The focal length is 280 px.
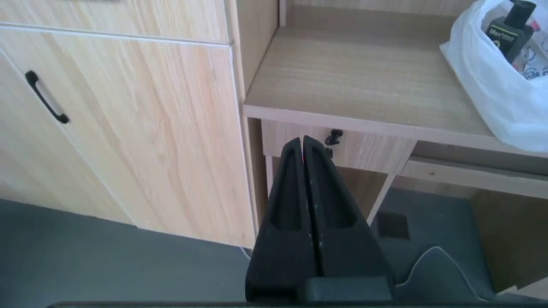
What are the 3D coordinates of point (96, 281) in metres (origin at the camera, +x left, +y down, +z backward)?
(0.589, 0.398, -0.913)

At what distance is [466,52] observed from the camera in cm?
49.9

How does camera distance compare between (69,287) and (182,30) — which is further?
(69,287)

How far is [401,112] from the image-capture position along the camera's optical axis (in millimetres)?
508

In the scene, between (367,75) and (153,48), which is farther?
(367,75)

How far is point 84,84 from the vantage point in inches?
20.91

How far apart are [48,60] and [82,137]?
19.6 centimetres

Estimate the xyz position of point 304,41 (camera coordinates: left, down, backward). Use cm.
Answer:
(-6.5, -27.5, -65.5)

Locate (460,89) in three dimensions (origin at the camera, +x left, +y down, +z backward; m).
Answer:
(-0.361, -0.138, -0.552)

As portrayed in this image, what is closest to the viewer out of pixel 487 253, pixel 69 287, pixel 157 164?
pixel 157 164

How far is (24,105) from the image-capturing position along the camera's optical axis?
0.61 meters

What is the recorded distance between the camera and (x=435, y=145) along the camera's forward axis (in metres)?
0.56

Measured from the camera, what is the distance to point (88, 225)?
1.03 meters

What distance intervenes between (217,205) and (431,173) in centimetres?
52.6

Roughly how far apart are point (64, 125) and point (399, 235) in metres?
1.14

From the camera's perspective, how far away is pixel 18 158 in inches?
30.74

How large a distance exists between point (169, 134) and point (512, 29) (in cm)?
68.1

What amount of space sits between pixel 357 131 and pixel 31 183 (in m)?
1.00

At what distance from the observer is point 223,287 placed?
921 mm

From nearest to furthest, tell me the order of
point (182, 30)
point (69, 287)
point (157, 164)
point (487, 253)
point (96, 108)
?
point (182, 30)
point (96, 108)
point (157, 164)
point (69, 287)
point (487, 253)

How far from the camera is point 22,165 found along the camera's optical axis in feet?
2.64

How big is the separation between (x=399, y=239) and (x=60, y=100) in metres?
1.15

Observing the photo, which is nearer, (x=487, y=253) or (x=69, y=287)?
(x=69, y=287)
